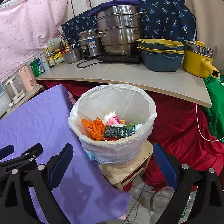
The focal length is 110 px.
<question>How far would I have to move to get from the pink-printed paper cup near (x=111, y=118) to the white bag near (x=112, y=87) in a straight line? Report lengths in millimeters. No need to be exact.</question>
<answer>123 millimetres.</answer>
<question>What depth would a depth sensor at the camera report for the green drink carton near (x=119, y=132)? Report lengths in millimeters. No need to be exact.</question>
<answer>307 millimetres.</answer>
<question>Which of these is closer to the viewer: the white bag near (x=112, y=87) or point (x=49, y=129)?</question>
<answer>Point (x=49, y=129).</answer>
<question>As seen in the photo, which lies farther from the camera: the purple cloth near (x=31, y=118) or point (x=65, y=86)?</question>
<answer>Point (x=65, y=86).</answer>
